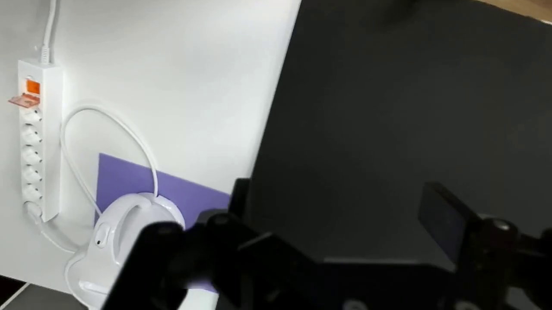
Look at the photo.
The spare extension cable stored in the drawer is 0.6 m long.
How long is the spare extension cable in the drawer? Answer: 0.6 m
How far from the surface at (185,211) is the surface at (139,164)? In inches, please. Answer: ~5.1 inches
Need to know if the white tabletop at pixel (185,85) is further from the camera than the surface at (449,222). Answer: yes
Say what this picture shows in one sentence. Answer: A gripper's view of a white surface with a power strip and a white corded appliance, next to a large dark surface.
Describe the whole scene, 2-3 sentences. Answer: The left side is a white surface with a white power strip, a looping white cable and a white appliance with a handle near a purple sheet. A large, mostly bare black surface fills the right side. Dark gripper parts show along the bottom edge.
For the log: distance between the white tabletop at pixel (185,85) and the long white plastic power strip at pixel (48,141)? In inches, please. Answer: ~11.4 inches
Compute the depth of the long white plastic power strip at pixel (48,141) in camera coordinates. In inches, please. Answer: ~23.5 inches
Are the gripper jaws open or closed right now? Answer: The gripper jaws are open.
